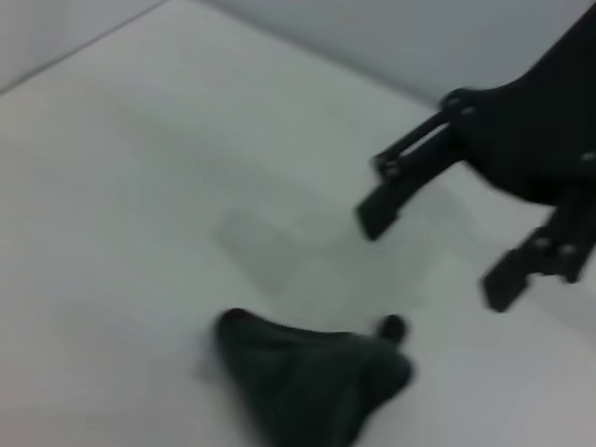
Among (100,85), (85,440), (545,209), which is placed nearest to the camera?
(85,440)

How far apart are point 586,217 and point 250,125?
1.136 ft

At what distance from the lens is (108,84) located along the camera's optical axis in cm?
66.9

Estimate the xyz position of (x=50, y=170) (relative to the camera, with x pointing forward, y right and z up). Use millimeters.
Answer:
(557, -161, 34)

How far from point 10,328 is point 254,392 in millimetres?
130

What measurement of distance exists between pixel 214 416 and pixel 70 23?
0.364m

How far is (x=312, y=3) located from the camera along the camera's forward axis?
0.837 m

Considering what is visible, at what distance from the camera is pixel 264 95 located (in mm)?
743

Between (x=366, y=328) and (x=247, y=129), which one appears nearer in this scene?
(x=366, y=328)

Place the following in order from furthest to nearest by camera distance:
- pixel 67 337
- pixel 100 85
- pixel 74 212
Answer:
pixel 100 85, pixel 74 212, pixel 67 337

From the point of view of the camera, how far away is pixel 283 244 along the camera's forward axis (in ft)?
1.901

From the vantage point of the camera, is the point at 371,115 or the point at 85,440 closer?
the point at 85,440

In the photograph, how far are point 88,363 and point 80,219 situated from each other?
0.120 meters

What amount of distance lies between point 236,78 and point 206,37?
0.071 meters

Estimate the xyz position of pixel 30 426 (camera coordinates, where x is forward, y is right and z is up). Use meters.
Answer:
(0.397, -0.125, -0.095)

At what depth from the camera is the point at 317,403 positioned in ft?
1.408

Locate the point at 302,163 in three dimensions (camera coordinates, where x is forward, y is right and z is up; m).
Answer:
(0.673, 0.004, 0.046)

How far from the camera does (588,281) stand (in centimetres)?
67.9

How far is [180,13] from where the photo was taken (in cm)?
81.6

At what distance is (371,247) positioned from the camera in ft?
2.008

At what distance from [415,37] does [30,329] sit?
506 mm

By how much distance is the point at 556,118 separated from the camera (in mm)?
411

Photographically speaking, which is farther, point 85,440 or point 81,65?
point 81,65
